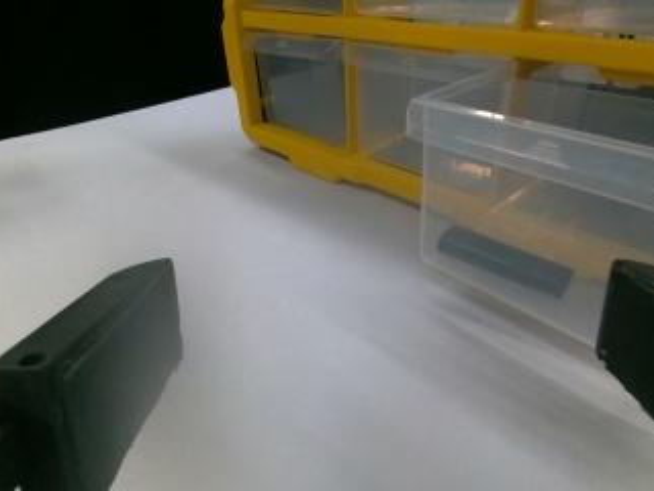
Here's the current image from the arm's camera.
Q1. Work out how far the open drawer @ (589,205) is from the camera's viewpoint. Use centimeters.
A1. It's roughly 14.6 cm from the lens.

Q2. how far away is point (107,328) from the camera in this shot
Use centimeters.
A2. It's roughly 6.9 cm from the lens.

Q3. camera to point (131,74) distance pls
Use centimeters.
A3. Close to 75.0 cm.

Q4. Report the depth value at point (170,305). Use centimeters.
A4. 8.9 cm.

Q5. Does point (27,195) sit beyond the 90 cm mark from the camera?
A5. No

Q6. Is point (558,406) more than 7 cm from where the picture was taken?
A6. Yes

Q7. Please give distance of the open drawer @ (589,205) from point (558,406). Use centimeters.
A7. Somewhere around 8.0 cm.

